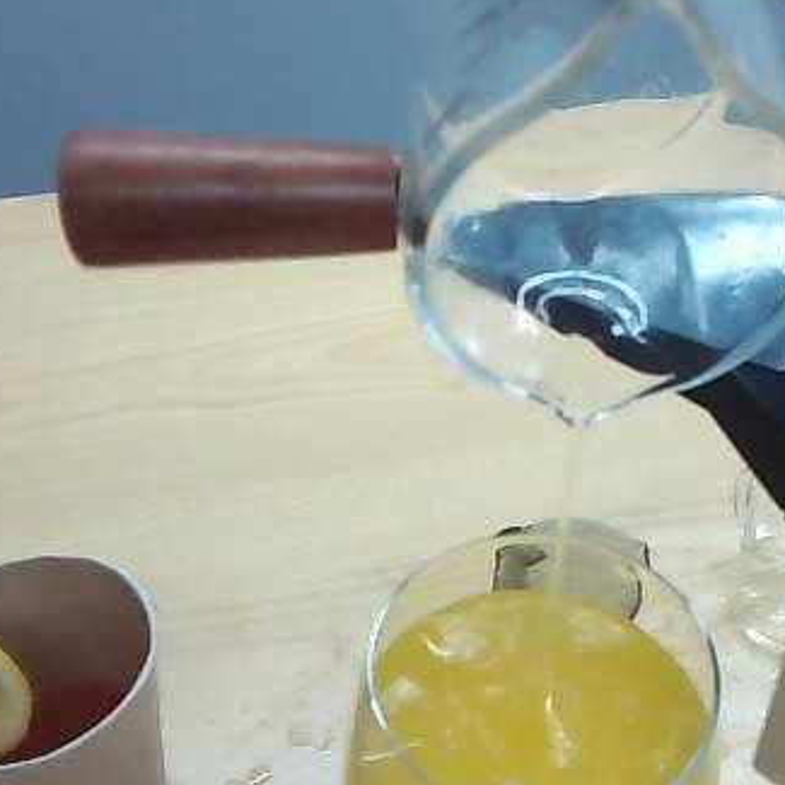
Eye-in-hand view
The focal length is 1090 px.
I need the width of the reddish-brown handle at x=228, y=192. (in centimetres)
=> About 1.7 centimetres.
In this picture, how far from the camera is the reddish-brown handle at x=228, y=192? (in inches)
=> About 6.0 inches.
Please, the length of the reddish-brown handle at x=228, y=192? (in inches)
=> About 1.8 inches.
